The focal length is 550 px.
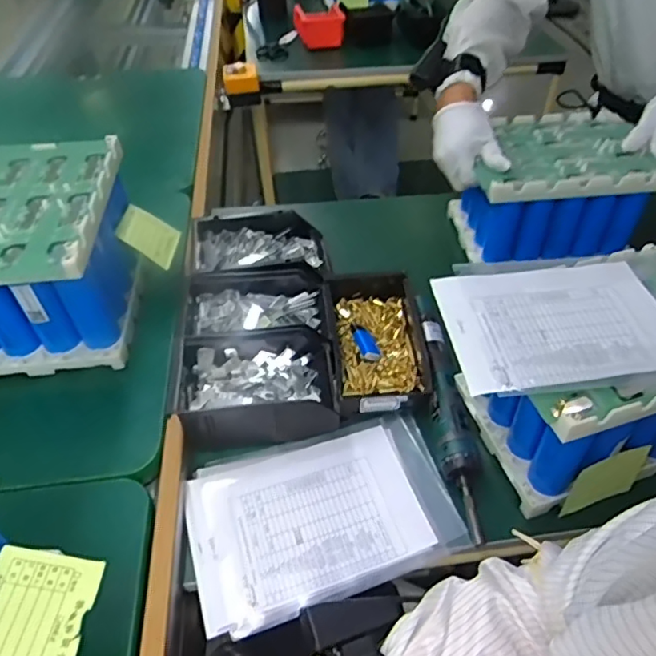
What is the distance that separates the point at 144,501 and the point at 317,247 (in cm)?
40.7

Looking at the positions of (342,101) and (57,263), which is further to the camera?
(342,101)

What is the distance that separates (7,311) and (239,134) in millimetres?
1234

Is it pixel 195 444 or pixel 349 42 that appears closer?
pixel 195 444

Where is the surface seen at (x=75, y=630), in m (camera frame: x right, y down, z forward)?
(-0.169, 0.204, 0.384)

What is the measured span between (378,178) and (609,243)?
1.056 m

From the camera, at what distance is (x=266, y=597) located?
19.53 inches

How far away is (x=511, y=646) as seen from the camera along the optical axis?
1.235 ft

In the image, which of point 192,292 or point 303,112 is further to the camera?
point 303,112

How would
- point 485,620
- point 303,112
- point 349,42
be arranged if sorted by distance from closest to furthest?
point 485,620, point 349,42, point 303,112

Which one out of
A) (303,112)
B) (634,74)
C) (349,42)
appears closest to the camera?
(634,74)

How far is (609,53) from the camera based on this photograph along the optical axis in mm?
868

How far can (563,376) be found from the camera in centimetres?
45.7

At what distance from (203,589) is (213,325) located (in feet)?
0.934

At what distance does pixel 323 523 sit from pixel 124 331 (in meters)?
0.314

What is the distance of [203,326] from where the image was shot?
0.662 m

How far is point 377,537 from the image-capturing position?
0.530 m

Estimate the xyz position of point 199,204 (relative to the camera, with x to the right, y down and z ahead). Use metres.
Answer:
(-0.193, -0.186, 0.852)

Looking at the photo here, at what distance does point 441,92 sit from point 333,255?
0.286 m

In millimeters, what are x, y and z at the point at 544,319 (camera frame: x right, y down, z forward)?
(203, -7, 508)

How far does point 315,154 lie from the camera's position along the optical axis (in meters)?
2.776

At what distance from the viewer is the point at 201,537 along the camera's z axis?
21.11 inches

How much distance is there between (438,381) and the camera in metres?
0.617
